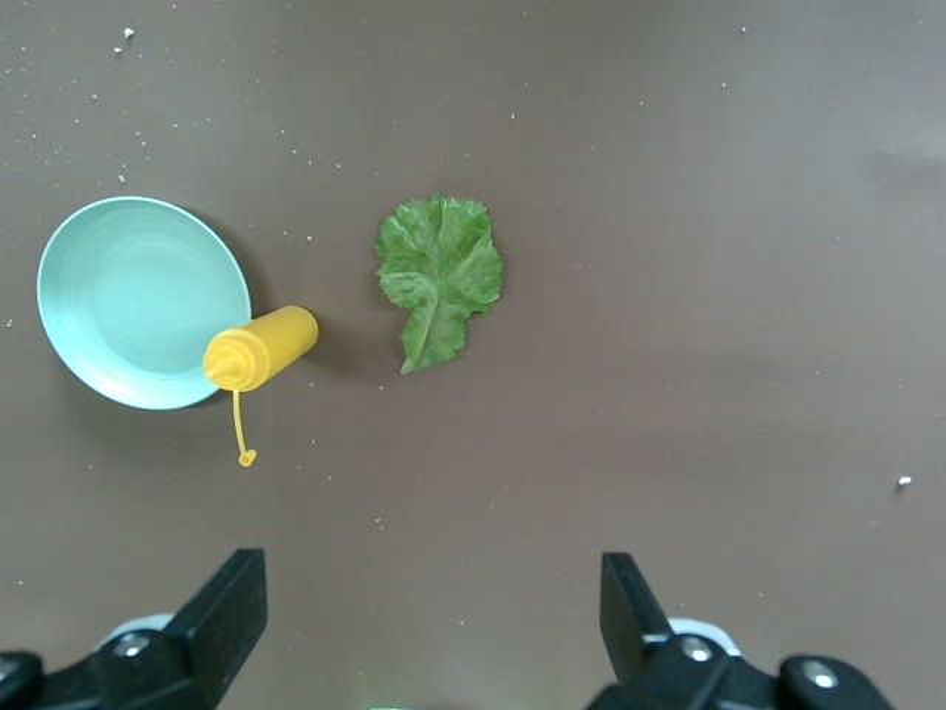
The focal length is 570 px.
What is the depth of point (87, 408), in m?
0.576
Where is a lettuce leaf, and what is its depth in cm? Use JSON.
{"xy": [441, 265], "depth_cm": 52.7}
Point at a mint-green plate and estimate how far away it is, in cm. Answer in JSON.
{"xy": [139, 284], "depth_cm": 54.0}
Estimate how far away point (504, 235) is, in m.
0.529
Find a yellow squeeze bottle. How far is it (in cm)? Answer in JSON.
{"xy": [244, 355], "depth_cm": 40.3}
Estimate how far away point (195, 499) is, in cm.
59.7
